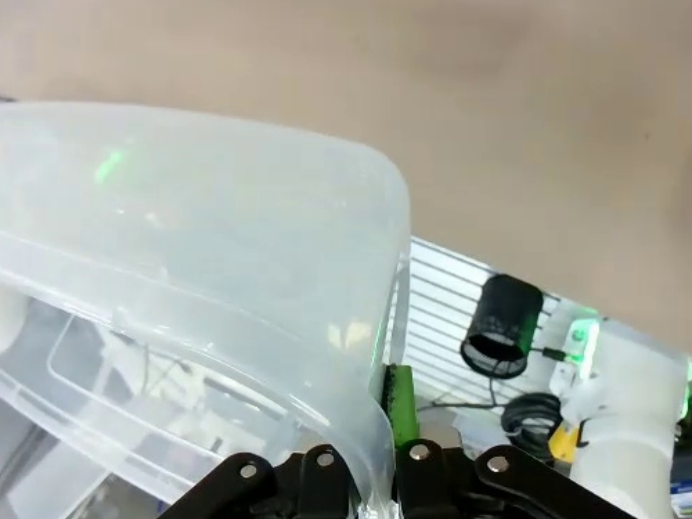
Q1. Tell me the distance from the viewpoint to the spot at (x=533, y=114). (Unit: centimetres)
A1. 29.6 cm.

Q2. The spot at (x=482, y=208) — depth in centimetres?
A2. 36.4 cm.

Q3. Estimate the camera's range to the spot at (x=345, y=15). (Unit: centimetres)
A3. 30.7 cm.

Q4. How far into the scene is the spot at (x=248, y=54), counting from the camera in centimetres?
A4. 36.1 cm.

